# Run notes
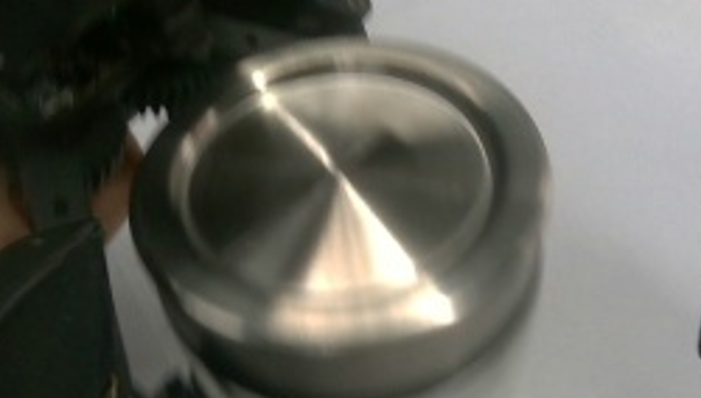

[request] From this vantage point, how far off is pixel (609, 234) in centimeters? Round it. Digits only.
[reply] 27
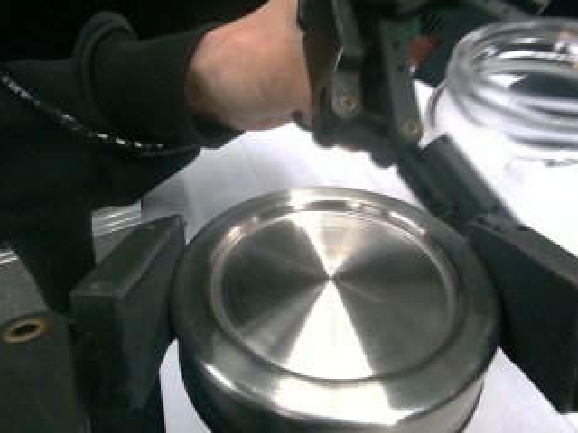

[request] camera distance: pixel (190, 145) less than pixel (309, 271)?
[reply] No.
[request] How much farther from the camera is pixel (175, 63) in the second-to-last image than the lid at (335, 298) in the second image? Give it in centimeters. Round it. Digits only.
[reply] 3
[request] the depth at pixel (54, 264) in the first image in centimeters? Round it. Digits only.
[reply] 9
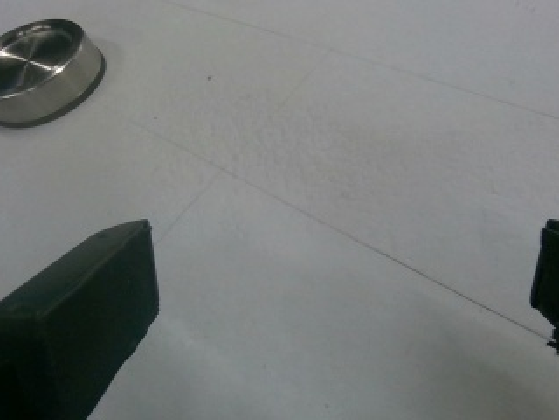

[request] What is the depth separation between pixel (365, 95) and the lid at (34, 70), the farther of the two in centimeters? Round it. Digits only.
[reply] 4
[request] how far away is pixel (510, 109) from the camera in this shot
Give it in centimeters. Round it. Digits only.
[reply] 16
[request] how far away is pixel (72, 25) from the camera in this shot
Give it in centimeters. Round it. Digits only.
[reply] 24
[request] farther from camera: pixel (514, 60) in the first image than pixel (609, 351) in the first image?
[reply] Yes.
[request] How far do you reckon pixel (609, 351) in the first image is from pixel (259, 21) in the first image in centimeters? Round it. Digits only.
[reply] 18
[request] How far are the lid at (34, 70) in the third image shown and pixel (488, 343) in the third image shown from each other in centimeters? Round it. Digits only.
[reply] 26
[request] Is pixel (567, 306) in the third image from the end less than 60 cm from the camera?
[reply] Yes.
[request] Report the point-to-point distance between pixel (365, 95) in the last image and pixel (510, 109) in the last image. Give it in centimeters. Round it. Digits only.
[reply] 7
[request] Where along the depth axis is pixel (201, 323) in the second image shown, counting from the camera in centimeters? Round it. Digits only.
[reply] 7
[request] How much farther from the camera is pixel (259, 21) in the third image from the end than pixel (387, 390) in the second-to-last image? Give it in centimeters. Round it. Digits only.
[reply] 8
